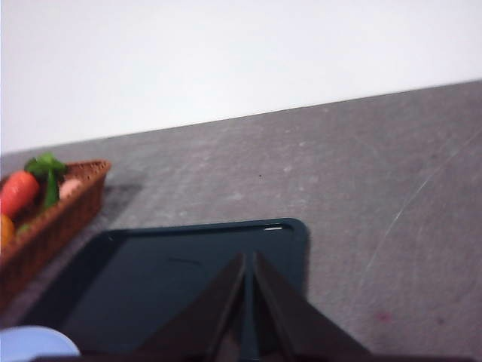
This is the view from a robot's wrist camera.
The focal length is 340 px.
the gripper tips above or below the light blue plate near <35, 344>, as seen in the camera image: Above.
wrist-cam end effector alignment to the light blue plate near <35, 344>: 17.7 centimeters to the left, then 15.7 centimeters down.
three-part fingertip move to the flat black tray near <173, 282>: 7.1 centimeters to the left, then 13.8 centimeters down, then 16.6 centimeters forward.
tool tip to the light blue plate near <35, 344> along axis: 10.9 centimeters.
